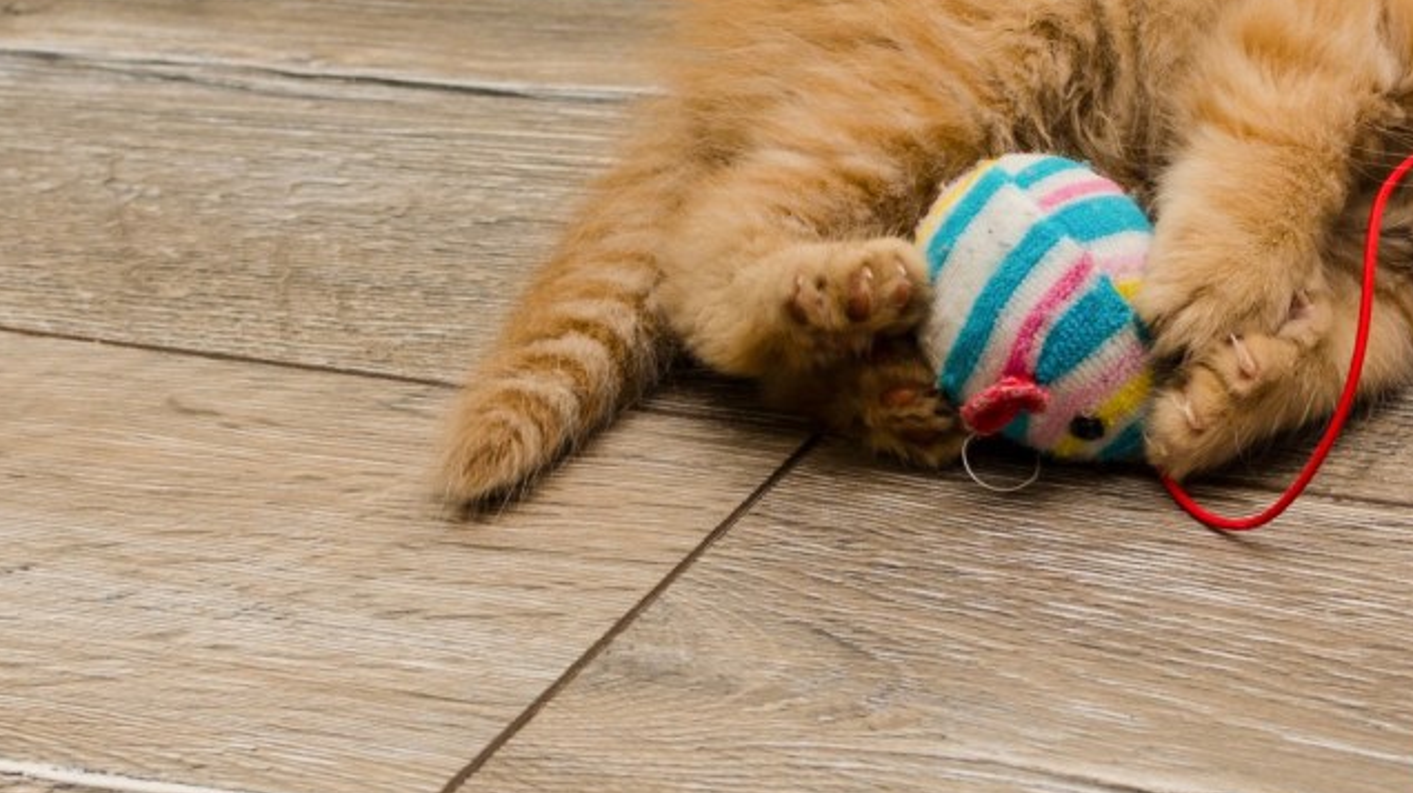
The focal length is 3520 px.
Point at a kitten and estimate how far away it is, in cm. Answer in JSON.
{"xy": [1280, 127], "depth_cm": 61.3}
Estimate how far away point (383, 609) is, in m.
0.560
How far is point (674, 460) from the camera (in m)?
0.591
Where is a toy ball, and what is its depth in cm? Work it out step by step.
Location: (1038, 307)
Opposite edges: (1007, 156), (1074, 456)
Span in the image = √((1074 − 1007)² + (456 − 156)²) = 307 px
Real span ≈ 5.1 cm
Distance from the camera = focal length × real span / span in the image = 3520 × 5.1 / 307 = 58.5 cm
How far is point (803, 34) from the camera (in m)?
0.634
